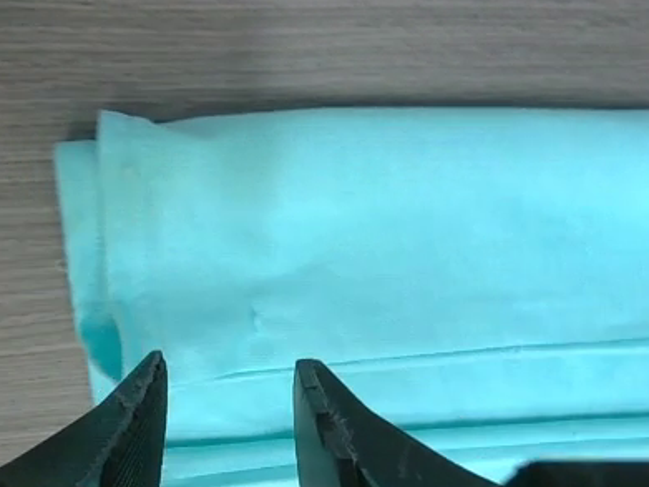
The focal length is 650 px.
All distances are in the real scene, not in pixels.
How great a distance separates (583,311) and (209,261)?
0.499 ft

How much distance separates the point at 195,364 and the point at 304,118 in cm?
9.7

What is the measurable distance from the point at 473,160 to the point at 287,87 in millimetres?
71

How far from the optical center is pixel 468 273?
0.25 meters

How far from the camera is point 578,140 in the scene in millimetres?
245

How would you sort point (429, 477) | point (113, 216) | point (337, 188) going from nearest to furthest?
point (429, 477) < point (113, 216) < point (337, 188)

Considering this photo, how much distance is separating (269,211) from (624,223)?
13.8cm

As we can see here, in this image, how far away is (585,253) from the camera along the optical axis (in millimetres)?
263

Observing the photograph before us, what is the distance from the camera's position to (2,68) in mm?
188

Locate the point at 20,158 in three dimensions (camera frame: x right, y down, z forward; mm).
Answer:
(-95, -27, 197)

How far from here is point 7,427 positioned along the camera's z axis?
0.23m

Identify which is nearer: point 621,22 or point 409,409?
point 621,22

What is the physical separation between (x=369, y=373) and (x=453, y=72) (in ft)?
0.38

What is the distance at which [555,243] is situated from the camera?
0.845ft

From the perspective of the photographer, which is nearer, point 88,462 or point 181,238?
point 88,462

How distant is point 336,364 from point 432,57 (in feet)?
0.38

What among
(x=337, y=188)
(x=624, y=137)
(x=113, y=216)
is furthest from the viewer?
(x=624, y=137)

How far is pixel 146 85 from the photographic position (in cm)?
20.1

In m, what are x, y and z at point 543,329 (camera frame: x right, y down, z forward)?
(0.087, 0.035, 0.271)

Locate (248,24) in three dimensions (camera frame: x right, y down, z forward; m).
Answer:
(-0.024, -0.067, 0.203)

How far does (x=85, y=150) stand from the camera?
201 millimetres

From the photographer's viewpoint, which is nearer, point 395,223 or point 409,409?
point 395,223

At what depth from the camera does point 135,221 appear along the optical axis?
0.689 feet
